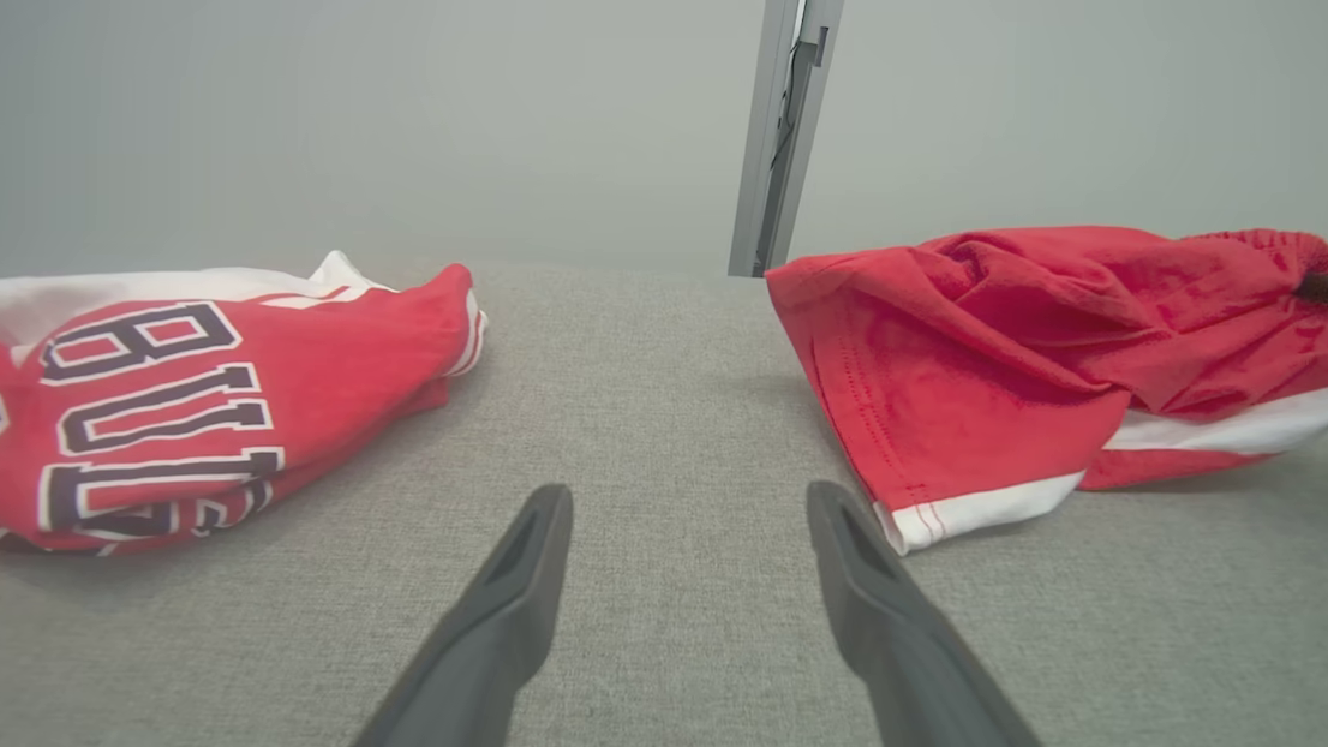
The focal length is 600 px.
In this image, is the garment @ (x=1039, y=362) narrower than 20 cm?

yes

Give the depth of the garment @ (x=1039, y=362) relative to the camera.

0.241 m

